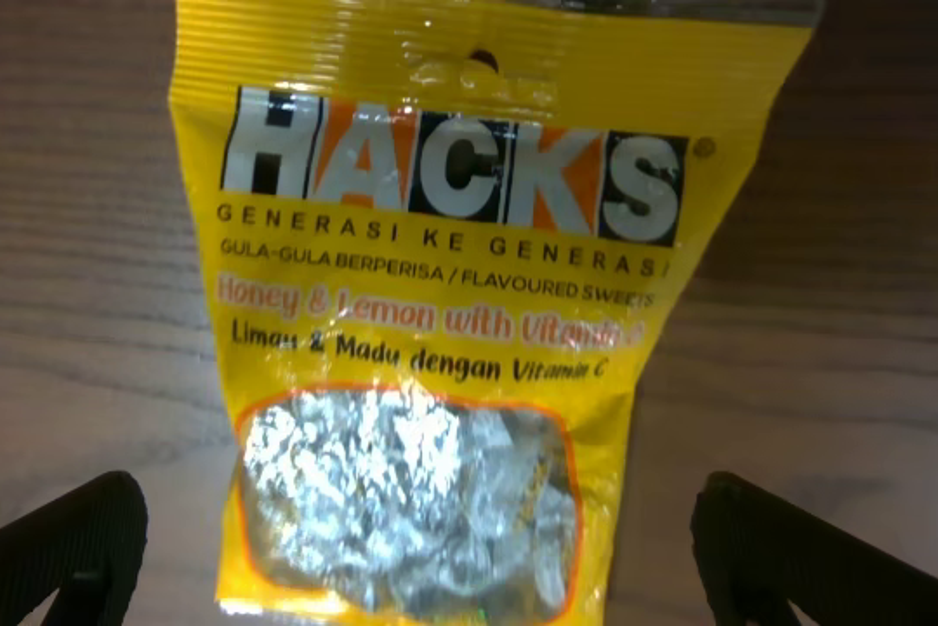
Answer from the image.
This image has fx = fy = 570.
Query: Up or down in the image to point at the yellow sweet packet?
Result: Needs to go up.
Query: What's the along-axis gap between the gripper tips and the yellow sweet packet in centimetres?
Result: The yellow sweet packet is 3.5 cm ahead.
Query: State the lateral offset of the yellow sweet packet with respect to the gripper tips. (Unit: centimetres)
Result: It comes to 1.0 cm to the right.
